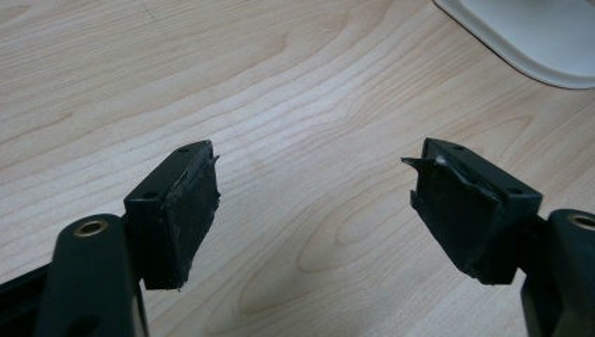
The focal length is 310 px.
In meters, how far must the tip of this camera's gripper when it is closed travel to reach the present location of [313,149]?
0.06

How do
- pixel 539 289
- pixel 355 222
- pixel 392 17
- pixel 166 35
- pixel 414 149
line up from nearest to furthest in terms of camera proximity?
pixel 539 289 → pixel 355 222 → pixel 414 149 → pixel 166 35 → pixel 392 17

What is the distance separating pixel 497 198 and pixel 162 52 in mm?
192

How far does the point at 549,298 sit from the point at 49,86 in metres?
0.23

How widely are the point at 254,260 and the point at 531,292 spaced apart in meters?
0.10

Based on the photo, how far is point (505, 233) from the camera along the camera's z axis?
73mm

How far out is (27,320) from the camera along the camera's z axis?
0.06 meters

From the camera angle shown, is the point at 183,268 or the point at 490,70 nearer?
the point at 183,268

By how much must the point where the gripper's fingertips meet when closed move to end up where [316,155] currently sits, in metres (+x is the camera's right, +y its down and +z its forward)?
(0.005, -0.003, 0.058)

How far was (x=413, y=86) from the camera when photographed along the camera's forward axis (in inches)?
7.74

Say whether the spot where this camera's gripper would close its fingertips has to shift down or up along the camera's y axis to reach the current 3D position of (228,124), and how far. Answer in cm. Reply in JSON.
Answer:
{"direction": "up", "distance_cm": 2.0}

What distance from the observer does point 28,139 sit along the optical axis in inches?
6.00

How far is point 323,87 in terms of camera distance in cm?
18.8

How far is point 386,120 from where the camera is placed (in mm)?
182

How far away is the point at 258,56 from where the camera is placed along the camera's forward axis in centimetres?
19.4

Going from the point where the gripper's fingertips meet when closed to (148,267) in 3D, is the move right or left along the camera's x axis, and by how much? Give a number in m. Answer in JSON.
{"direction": "left", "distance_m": 0.042}

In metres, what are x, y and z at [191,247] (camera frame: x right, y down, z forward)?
(-0.030, 0.022, 0.085)

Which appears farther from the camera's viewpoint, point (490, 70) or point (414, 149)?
point (490, 70)

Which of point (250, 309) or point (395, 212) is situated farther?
point (395, 212)

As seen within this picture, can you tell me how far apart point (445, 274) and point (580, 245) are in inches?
3.56

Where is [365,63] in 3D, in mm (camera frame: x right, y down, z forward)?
(45, -69, 201)

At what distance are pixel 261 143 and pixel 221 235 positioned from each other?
53mm

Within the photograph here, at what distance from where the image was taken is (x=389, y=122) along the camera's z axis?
181mm

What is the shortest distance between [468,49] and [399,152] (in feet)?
0.36

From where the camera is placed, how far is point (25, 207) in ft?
0.45

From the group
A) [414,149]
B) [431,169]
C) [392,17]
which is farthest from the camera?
[392,17]

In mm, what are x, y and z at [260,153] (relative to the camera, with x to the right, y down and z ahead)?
(-20, -8, 163)
